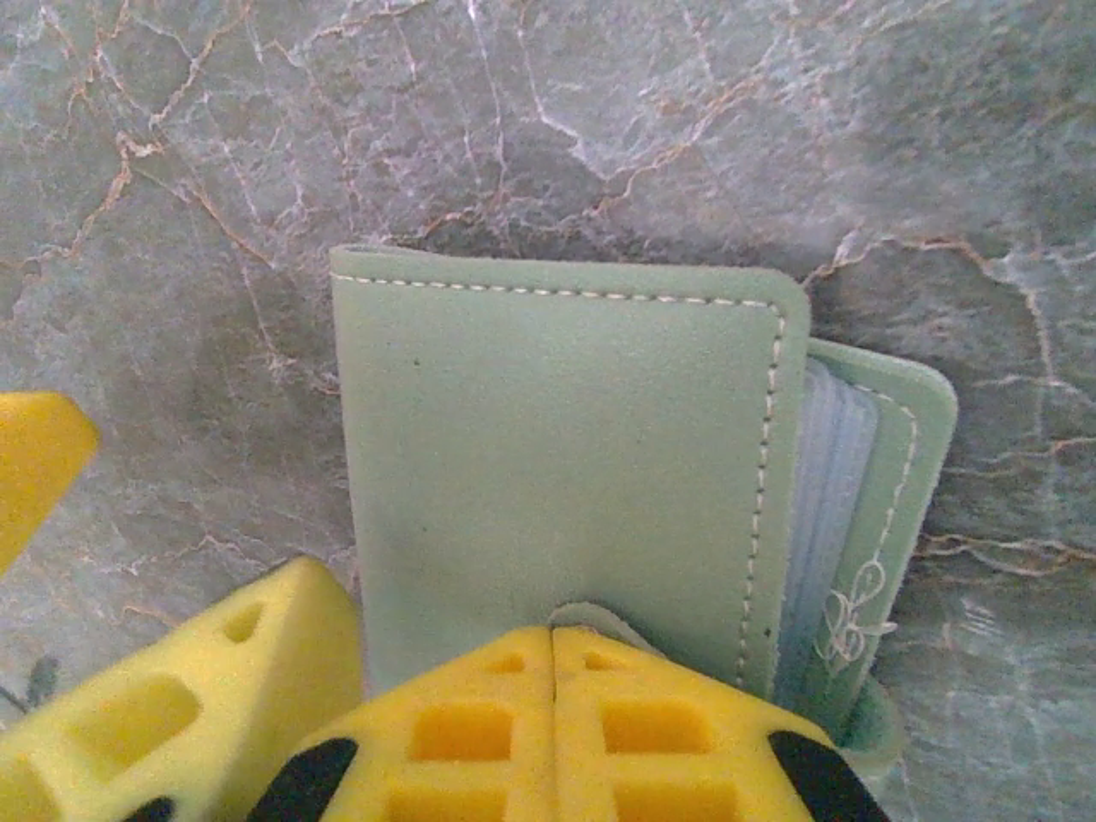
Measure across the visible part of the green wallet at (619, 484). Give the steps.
Actual span ≈ 7.5 cm
Opposite edges: (348, 458), (922, 515)
Apparent span = √((922 − 348)² + (515 − 458)²) = 577 px
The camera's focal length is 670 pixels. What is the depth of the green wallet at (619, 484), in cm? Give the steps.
Depth = focal length × actual span ÷ apparent span = 670 × 7.5 ÷ 577 = 8.7 cm
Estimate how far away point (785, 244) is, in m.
0.077
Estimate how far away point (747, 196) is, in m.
0.078
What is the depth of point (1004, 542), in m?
0.076
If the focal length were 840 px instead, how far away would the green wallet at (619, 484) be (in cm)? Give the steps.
Depth = focal length × actual span ÷ apparent span = 840 × 7.5 ÷ 577 = 10.9 cm
